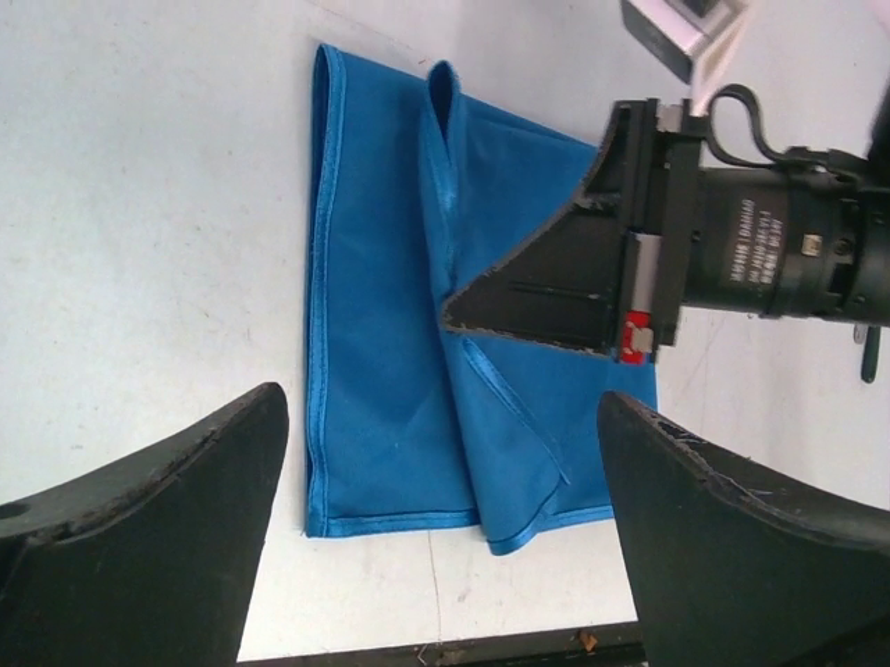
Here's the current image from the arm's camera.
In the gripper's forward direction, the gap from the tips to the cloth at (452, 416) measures 8.6 cm.
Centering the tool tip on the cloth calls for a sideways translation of 0.6 cm right.
